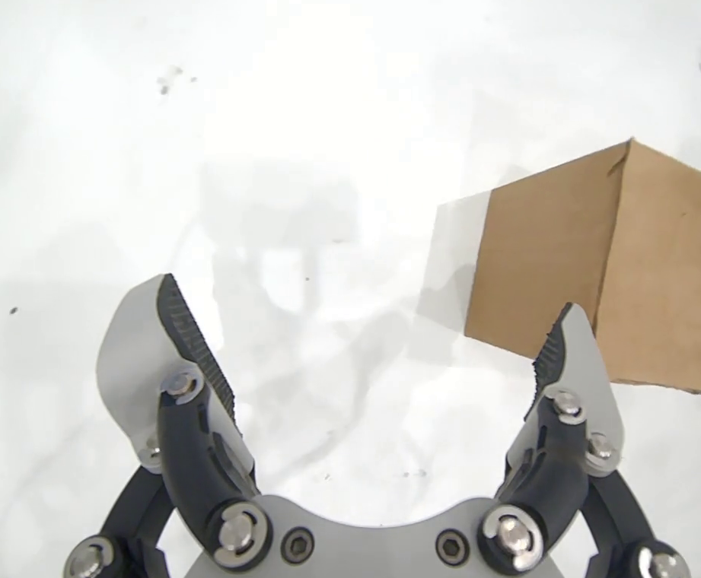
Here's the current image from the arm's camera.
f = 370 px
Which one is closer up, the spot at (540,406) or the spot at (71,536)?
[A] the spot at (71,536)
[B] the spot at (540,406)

[B]

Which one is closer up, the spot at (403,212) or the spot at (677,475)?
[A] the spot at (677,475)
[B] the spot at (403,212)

[B]

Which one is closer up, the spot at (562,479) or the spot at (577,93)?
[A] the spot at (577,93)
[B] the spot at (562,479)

[B]

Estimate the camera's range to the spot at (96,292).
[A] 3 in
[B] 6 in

[B]

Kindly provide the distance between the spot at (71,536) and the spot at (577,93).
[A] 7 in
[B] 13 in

[B]

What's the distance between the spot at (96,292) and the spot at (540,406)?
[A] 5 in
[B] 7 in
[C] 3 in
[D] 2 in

[B]

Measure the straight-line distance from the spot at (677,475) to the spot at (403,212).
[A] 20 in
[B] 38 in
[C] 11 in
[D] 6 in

[C]

